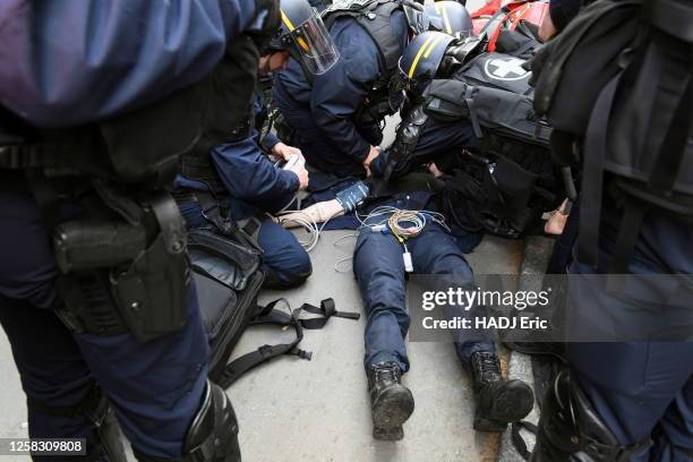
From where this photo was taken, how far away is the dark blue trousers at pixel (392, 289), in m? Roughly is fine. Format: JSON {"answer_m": 2.73}
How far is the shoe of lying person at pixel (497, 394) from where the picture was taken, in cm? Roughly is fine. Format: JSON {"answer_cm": 230}
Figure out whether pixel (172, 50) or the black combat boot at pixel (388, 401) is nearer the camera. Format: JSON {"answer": "pixel (172, 50)"}
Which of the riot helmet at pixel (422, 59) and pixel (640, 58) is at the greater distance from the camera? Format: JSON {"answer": "riot helmet at pixel (422, 59)"}
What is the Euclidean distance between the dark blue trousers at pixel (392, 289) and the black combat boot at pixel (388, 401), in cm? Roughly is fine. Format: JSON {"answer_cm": 51}
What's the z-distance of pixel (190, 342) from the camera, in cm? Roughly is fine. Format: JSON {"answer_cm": 188}
